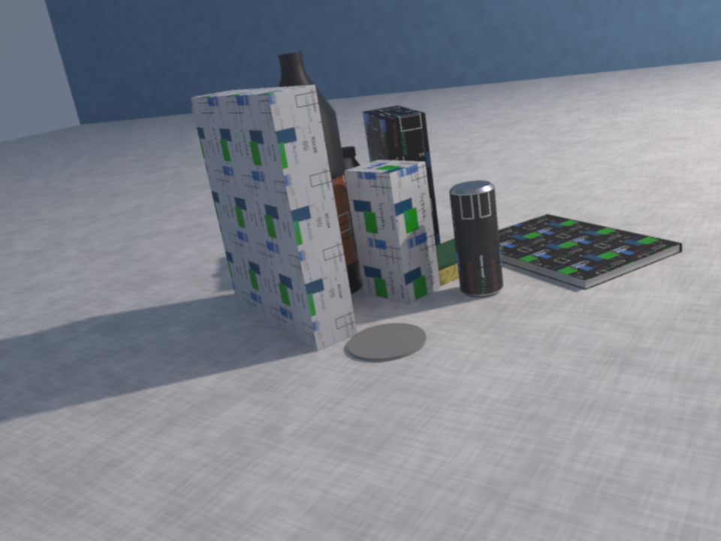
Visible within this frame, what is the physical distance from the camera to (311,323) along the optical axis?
2.399ft

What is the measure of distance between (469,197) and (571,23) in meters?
2.637

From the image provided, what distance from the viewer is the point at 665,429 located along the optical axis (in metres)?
0.514

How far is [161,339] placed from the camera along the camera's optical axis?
842 mm

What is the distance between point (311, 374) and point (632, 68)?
278.7cm

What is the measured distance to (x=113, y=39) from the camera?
4814mm

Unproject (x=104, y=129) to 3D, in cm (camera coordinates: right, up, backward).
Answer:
(-170.3, 93.8, -446.2)

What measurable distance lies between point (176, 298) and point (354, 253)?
285 mm

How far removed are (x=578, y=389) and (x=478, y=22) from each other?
3.025 m

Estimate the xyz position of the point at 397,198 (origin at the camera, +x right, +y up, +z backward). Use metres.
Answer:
(0.044, 0.084, -0.786)

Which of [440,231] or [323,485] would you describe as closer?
[323,485]

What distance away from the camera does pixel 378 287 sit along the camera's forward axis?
85.8 cm

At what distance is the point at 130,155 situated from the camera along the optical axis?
2.792 m

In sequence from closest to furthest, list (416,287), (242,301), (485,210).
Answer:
(485,210), (416,287), (242,301)

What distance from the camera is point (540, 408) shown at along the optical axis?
0.567 m

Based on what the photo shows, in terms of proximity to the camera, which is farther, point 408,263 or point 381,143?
point 381,143

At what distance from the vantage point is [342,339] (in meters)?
0.755
